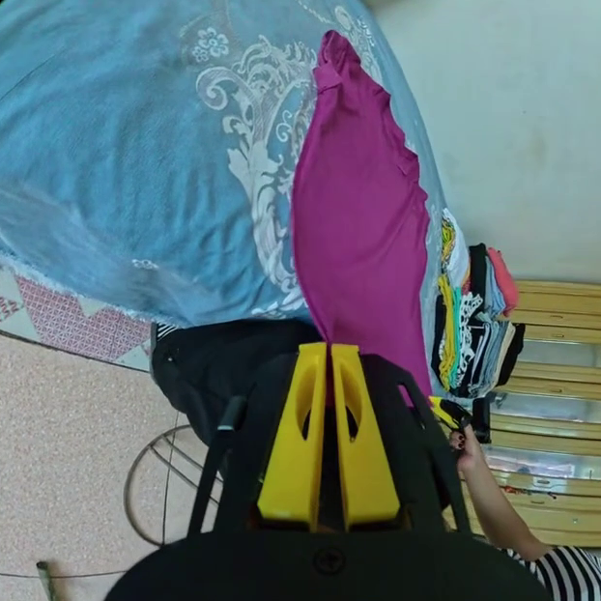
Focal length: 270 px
### Checking: how far is the surface at (282, 219) from my camera right now in m? Digits only.
0.352

### Using depth, how far is the surface at (312, 202) from the surface at (529, 235) in m? Digits only.
2.032

### Of the surface at (414, 276) and the surface at (266, 302), is the latter farther from the camera? True or false?
False.

### Report the depth value at the surface at (539, 302). [m] Digits only.
1.814

### Is the surface at (529, 235) nearer to the point the photo was taken from than the surface at (312, 202)? True or false?
False.

### So how far away from us is the surface at (550, 479) in this picture in m? Digits only.
1.236

### The surface at (282, 219) is how far from the surface at (550, 479) in m? Digits only.
2.669

